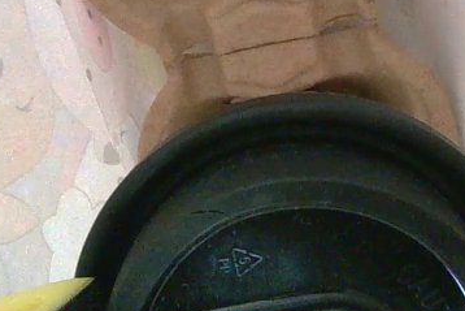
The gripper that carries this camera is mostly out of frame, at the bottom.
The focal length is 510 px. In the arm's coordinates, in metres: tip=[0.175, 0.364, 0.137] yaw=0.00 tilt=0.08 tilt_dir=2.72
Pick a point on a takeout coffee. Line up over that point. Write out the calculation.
Takeout coffee: at (307, 266)
Where the gripper would land: (307, 297)
Offset right in the picture ≈ 0.000 m
Offset up in the picture ≈ 0.013 m
Picture right, in the arm's axes = (cos(yaw), sin(yaw)) = (cos(0.00), sin(0.00)) = (1.000, 0.000)
Picture up, in the arm's axes = (-sin(yaw), cos(yaw)) = (0.000, 1.000)
Move = offset right × picture right + offset up × picture up = 0.000 × (1.000, 0.000) + 0.013 × (0.000, 1.000) = (0.000, 0.013) m
Goal = tip + move = (0.175, 0.364) + (0.000, 0.013) = (0.175, 0.377) m
Length of the move = √(0.000² + 0.013²) = 0.013 m
Lined up before the move (within 0.02 m)? 0.013 < 0.02, so yes
